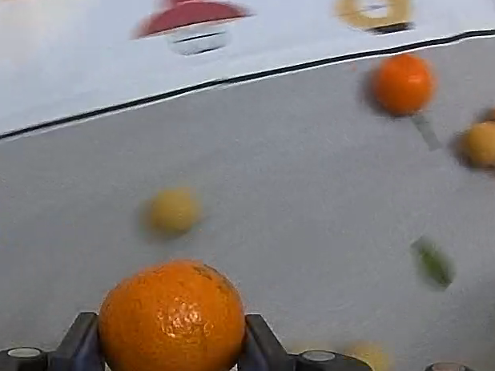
Prompt: Report the point-to-point distance between the green leaf at (432, 263) and the tan round fruit at (484, 143). Give it in centimeters.
Response: approx 9.0 centimeters

Prompt: Teleop here, how wide is the small yellow fruit at (172, 211) so I can set the jaws? Give it in centimeters.
Response: Approximately 3.1 centimeters.

Prompt: Which of these two is further from the camera: the orange tangerine at (172, 326), the small yellow fruit at (172, 211)?
Response: Farther: the small yellow fruit

Prompt: Can you measure the small yellow fruit at (172, 211) to the orange tangerine at (172, 326)? Give it in centimeters.
Response: Roughly 19.7 centimeters in a straight line.

Prompt: Give the depth of the tan round fruit at (484, 143) relative to the camera. Give it in centimeters.
Response: 33.5 centimeters, roughly.

Prompt: depth of the green leaf at (432, 263)
Give it in centimeters.
Response: Maybe 30.6 centimeters.

